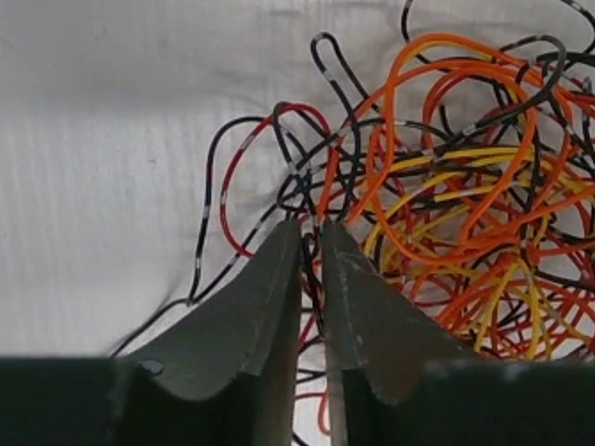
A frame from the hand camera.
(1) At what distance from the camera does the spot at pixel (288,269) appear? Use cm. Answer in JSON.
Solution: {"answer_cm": 11.7}
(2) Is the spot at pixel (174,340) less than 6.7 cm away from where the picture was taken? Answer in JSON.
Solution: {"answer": false}
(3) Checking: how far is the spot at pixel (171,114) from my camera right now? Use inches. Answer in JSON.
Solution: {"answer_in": 7.8}
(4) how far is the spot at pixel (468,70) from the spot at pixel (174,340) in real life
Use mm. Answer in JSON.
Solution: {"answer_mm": 138}
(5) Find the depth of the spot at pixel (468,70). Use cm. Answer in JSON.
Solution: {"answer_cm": 19.5}
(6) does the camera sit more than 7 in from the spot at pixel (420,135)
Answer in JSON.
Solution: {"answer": true}
